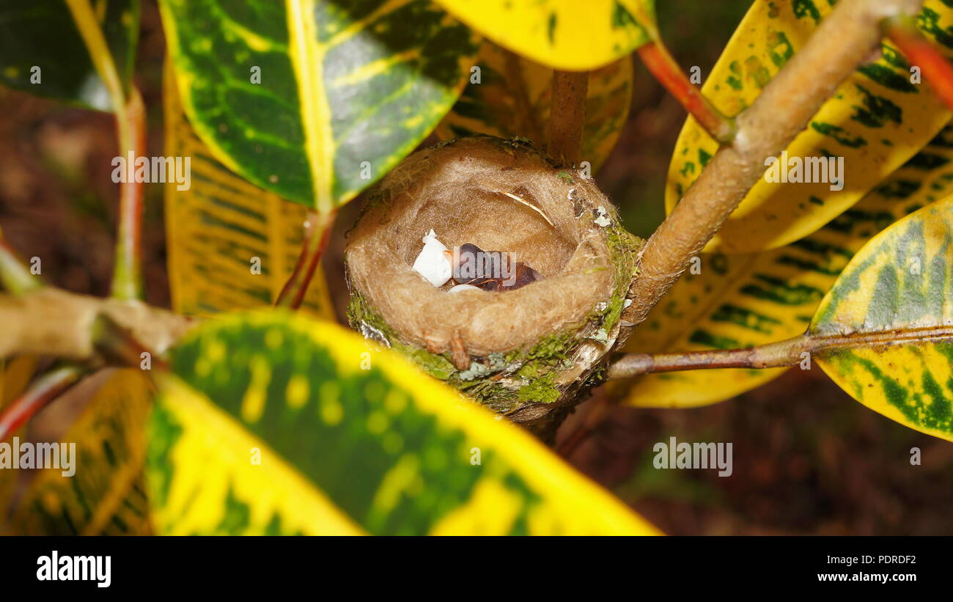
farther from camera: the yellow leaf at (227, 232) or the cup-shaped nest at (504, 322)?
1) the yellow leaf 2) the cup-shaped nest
1) the yellow leaf
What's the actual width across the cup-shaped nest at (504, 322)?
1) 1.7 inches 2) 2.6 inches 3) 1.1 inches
1) 1.7 inches
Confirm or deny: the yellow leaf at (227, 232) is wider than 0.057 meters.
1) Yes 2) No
2) No
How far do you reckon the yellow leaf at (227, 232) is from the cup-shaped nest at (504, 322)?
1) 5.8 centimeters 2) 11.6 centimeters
1) 5.8 centimeters
